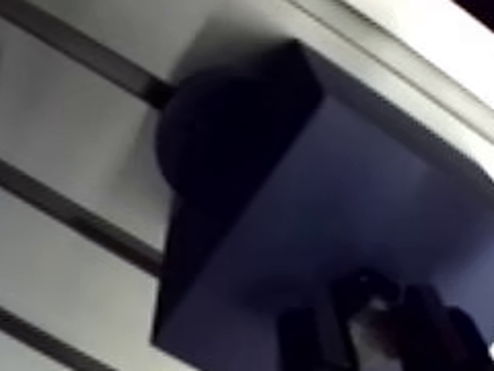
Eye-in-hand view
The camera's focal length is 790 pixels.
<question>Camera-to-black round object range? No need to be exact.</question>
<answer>23 centimeters.</answer>
